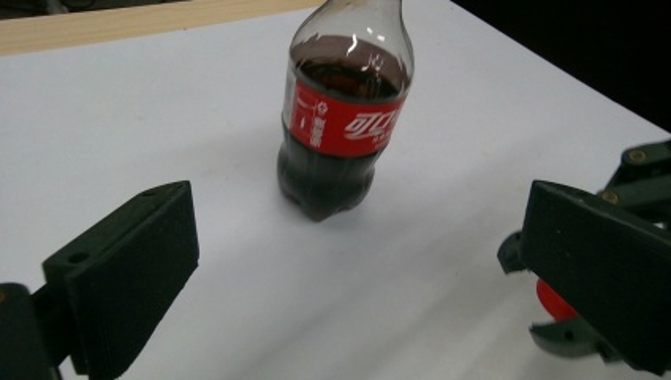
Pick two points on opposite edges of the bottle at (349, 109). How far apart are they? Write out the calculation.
Physical span ≈ 5.7 cm
Edge pixels: (285, 102), (398, 115)
Apparent span = √((398 - 285)² + (115 - 102)²) = 114 px
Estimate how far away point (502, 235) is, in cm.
25.2
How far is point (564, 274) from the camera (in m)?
0.083
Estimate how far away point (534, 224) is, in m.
0.092
